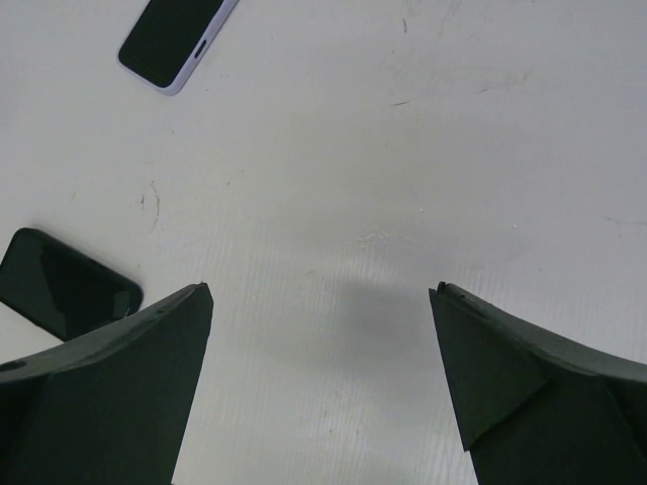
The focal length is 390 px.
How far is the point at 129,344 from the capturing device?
88mm

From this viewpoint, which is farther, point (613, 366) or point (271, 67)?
point (271, 67)

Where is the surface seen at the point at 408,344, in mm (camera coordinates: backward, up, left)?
(-297, -75, -63)

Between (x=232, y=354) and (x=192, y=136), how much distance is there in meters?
0.197

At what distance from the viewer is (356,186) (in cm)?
32.1

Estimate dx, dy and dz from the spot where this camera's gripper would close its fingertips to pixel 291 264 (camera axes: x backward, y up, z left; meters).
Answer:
(-0.175, 0.002, 0.026)

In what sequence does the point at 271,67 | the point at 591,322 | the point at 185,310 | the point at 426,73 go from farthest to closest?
the point at 271,67 > the point at 426,73 > the point at 591,322 > the point at 185,310

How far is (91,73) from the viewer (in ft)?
1.283

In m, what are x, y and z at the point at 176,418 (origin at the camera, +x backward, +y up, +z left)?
(-0.115, -0.051, 0.044)

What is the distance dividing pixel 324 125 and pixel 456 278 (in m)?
0.165

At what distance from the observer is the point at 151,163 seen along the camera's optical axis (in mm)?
364

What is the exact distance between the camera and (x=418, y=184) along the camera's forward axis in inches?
12.22

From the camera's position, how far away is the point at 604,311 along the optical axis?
272 millimetres

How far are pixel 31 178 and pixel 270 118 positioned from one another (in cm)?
25.5

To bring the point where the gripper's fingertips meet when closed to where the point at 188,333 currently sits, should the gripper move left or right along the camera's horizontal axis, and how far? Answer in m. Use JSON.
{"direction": "left", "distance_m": 0.042}

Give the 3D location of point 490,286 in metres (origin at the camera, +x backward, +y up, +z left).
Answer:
(-0.290, -0.030, -0.123)

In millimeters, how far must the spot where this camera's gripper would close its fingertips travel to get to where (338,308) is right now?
166

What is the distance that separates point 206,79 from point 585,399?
380 millimetres

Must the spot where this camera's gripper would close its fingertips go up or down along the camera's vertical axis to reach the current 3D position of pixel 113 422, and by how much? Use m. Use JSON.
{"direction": "down", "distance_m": 0.019}

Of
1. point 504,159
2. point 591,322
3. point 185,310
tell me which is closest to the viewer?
point 185,310

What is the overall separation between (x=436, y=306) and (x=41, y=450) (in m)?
0.122

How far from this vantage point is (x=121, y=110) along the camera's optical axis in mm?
378

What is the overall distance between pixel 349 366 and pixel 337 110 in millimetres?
210

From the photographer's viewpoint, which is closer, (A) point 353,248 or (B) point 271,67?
(A) point 353,248

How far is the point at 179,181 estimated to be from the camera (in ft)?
1.166

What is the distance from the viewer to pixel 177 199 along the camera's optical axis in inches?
13.92

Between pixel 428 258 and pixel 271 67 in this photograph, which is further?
pixel 271 67
